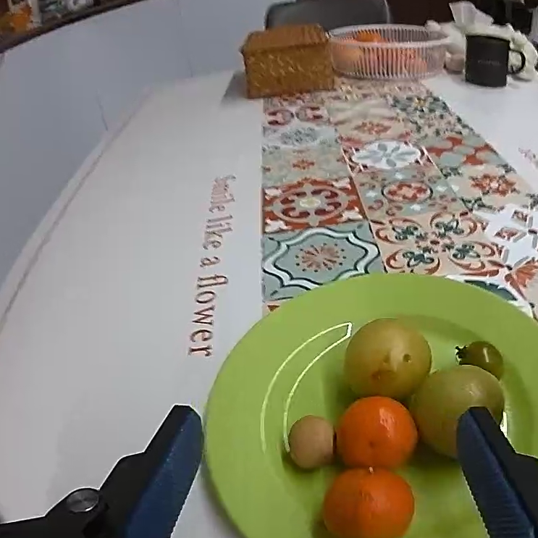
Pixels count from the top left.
To drag a cursor across this photo from the yellow-green round fruit seen at (387, 357) to the black mug, which way would you move the mouse, left or right? -> right
If a loop walks image rows from top to bottom, which of the black mug or the small brown fruit seen at (311, 442) does it hit last? -> the small brown fruit
If the true camera distance of the small brown fruit seen at (311, 442) were mistakenly recorded as the distance of the black mug, would the recorded value for the black mug be too low or too high? -> too low
Which edge should a side-to-side scan start from, right or left, if the yellow-green round fruit seen at (387, 357) is meant to come after the black mug? -> right
